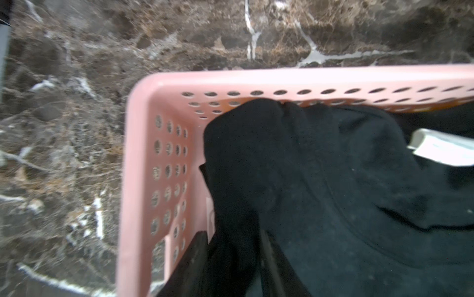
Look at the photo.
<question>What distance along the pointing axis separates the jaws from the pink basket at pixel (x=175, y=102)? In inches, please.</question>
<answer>1.9 in</answer>
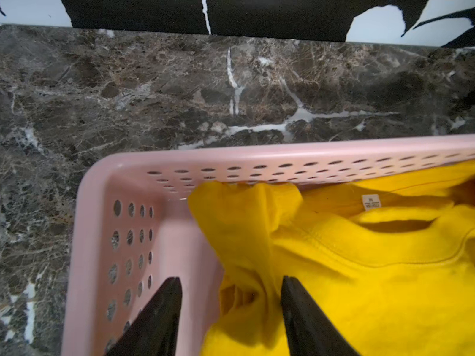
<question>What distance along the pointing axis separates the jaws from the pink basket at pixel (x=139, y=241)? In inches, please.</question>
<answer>1.2 in</answer>
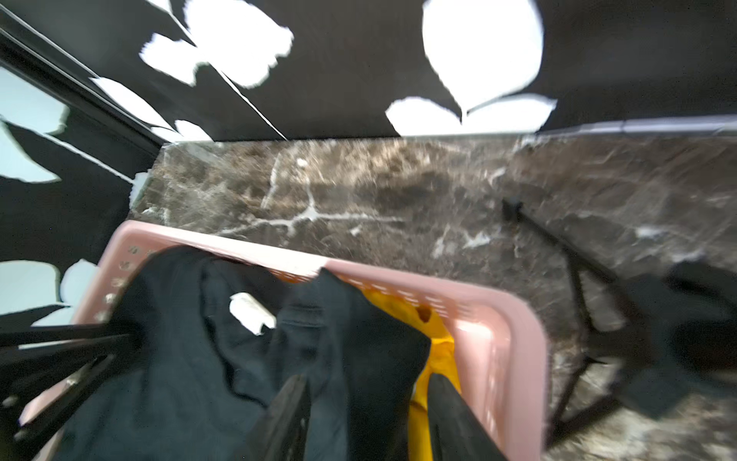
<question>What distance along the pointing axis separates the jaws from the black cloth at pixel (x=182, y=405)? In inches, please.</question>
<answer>1.8 in</answer>
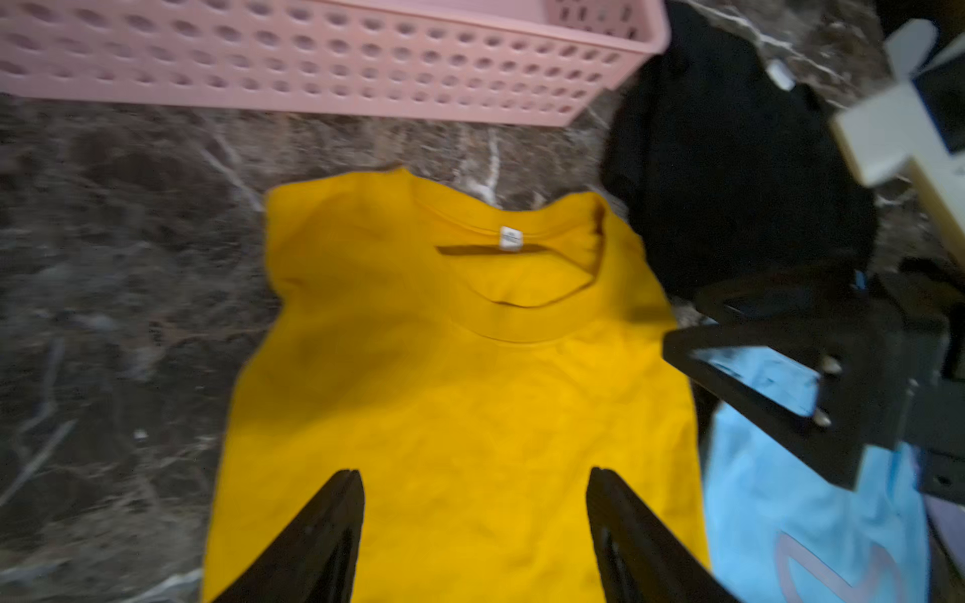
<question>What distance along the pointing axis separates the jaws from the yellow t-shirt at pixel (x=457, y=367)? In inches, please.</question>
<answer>3.5 in</answer>
